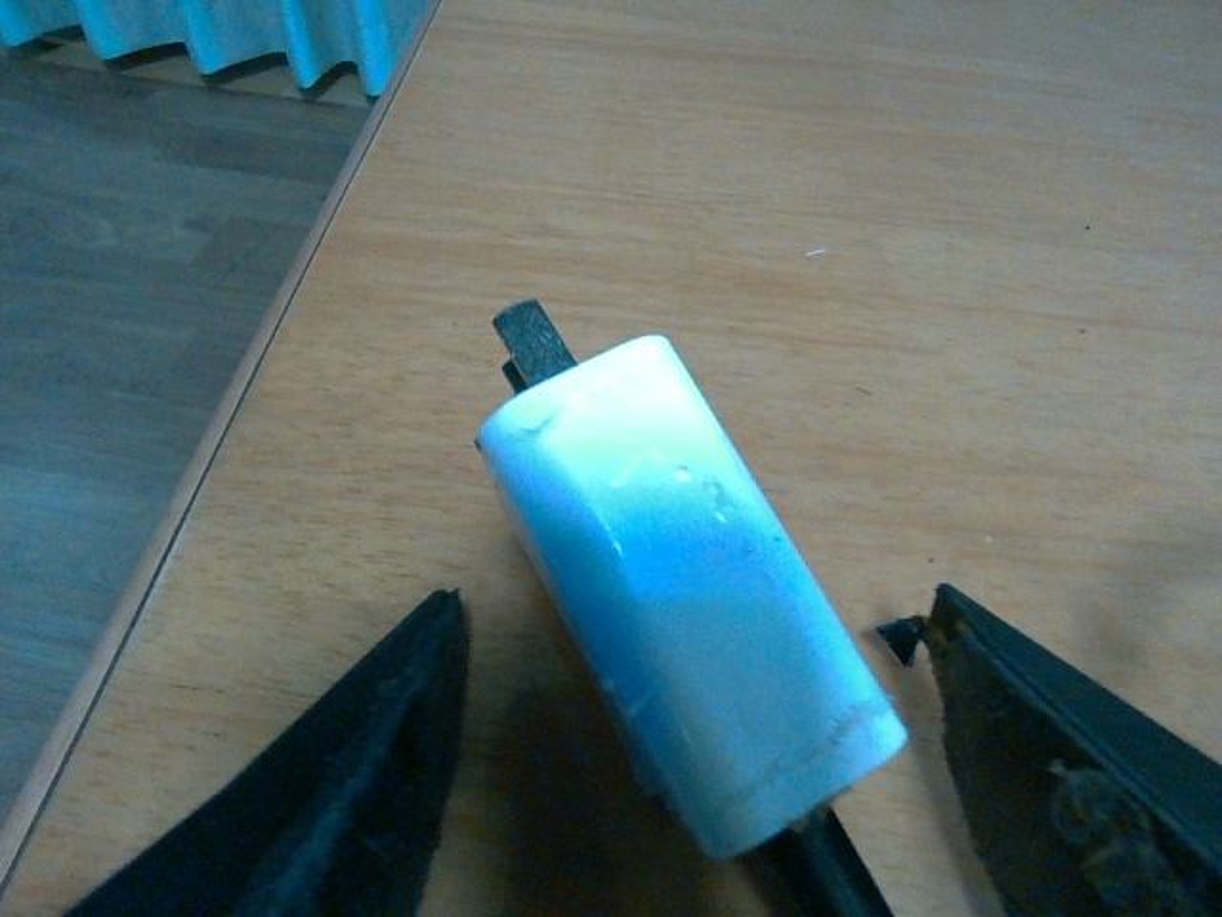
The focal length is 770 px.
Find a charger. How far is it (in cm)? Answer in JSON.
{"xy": [671, 575], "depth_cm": 8.2}
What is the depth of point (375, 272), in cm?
16.3
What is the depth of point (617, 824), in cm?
9.6
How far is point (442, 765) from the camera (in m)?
0.091
